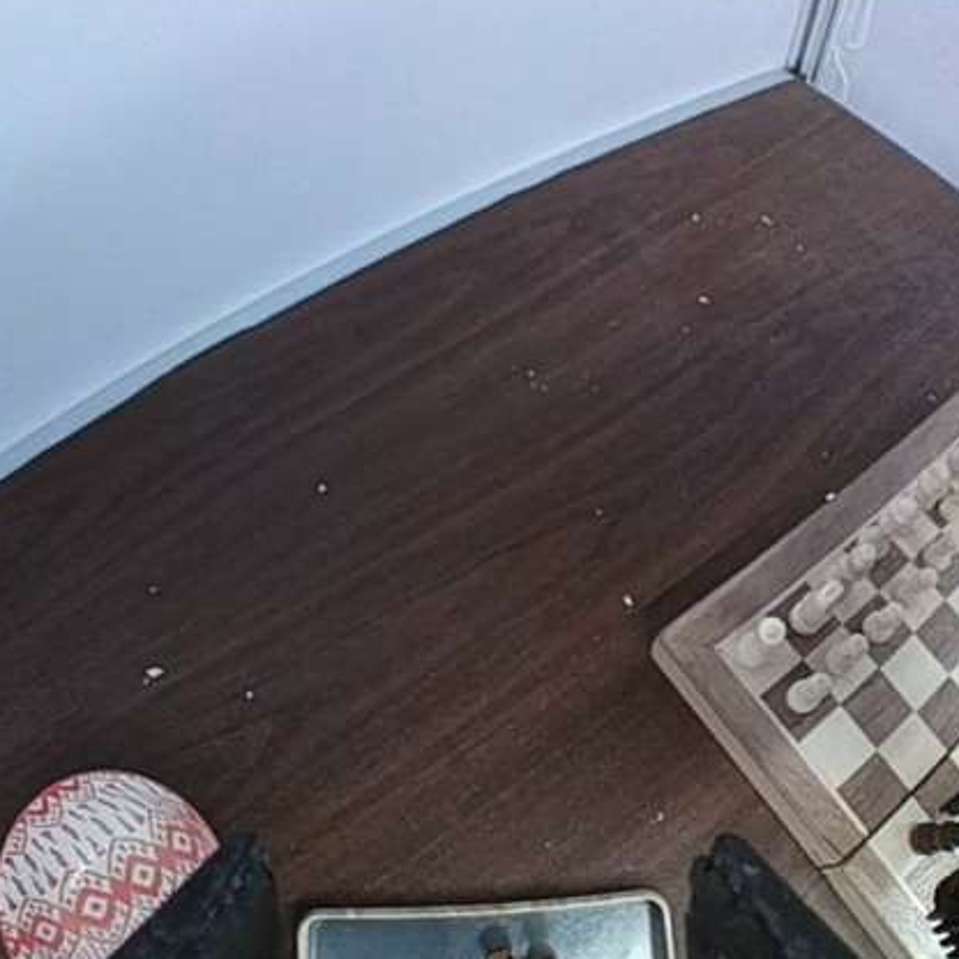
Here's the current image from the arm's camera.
Please tell me if, in the camera image, the end effector must shift up or down to be aimed at the metal tray located at (360, 957). Reply in plain English. Go down to aim at the metal tray located at (360, 957).
Does the TCP fall short of the red-and-white patterned bowl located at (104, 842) after 10 inches along its heading? Return a boolean. false
Is the red-and-white patterned bowl located on the left relative to the gripper in this image? Return a boolean. true
Looking down from my wrist, is the metal tray located at (360, 957) off to my left? Return a boolean. true
How far does the arm still need to advance before the fingertips are even with the board located at (858, 768)? Reply in plain English. Estimated 6.9 inches.
Is the board located at (858, 768) located on the left relative to the gripper in this image? Return a boolean. false
